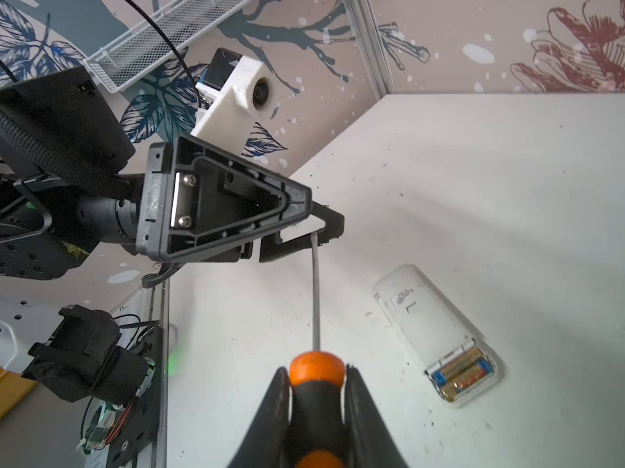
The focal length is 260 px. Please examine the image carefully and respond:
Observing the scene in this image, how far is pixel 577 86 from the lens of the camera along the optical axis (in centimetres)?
38.9

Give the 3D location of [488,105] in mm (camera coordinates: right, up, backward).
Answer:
(304, 208, -444)

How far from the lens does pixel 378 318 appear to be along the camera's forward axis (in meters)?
0.296

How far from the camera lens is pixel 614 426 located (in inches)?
6.53

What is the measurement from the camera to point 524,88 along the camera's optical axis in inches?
17.78

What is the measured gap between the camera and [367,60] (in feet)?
2.270

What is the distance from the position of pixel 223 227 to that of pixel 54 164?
0.122m

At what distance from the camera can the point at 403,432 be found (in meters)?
0.220

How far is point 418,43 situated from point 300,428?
2.334 ft

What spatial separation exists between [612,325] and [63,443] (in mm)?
702

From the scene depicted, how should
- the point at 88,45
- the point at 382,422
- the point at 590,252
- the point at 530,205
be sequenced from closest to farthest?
the point at 382,422, the point at 590,252, the point at 530,205, the point at 88,45

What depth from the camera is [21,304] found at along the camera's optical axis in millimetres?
318

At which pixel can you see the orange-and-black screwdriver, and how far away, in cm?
(316, 373), 8.9 cm

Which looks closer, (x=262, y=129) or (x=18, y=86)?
(x=18, y=86)

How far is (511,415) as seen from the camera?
193 mm

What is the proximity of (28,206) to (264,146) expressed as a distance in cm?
52.3

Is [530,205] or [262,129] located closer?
[530,205]

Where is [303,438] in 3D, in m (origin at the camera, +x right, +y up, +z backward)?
(-0.002, -0.052, -0.072)
